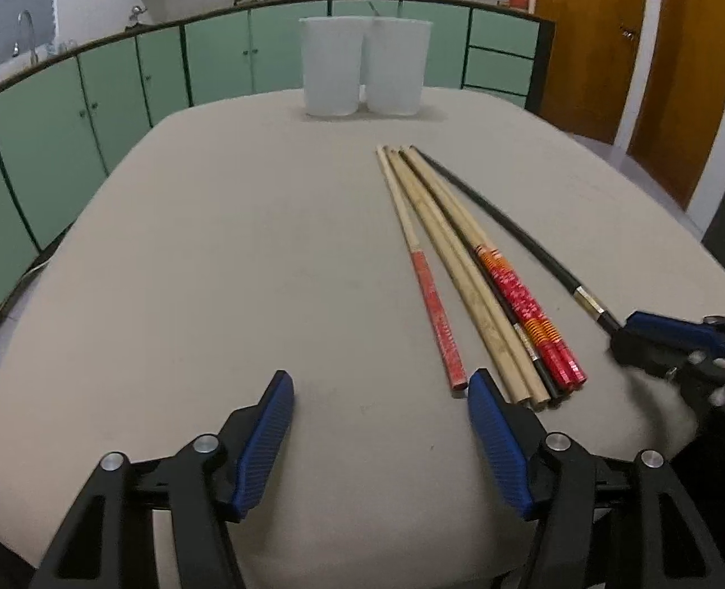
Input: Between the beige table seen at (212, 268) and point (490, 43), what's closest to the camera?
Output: beige table seen at (212, 268)
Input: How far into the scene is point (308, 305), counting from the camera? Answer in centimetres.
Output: 16
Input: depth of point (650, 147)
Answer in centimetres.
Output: 179
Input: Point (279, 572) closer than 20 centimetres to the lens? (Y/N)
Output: Y
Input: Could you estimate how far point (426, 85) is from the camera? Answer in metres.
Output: 1.59
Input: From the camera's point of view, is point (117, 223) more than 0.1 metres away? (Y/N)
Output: Y
